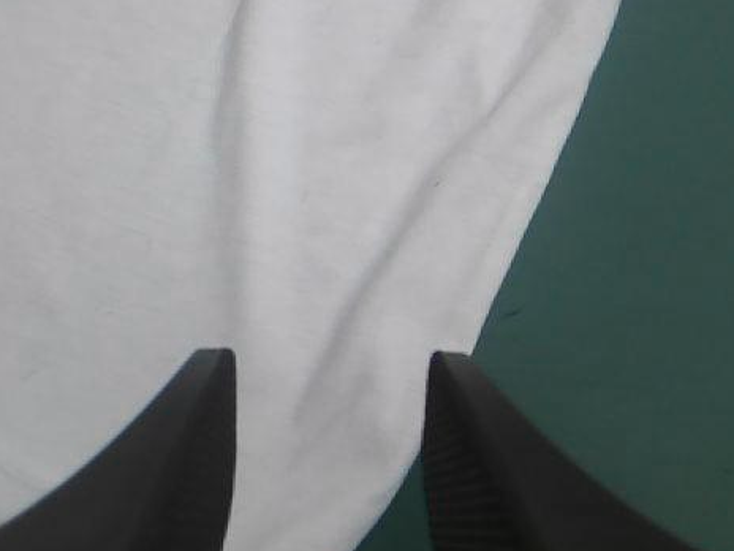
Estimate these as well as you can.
> From the wrist camera view, is the T-shirt at [135, 95] on the gripper's left side?
Yes.
> fingertips to the T-shirt at [135, 95], forward component along the gripper's pointing direction only? A rough figure will do.
0.21 m.
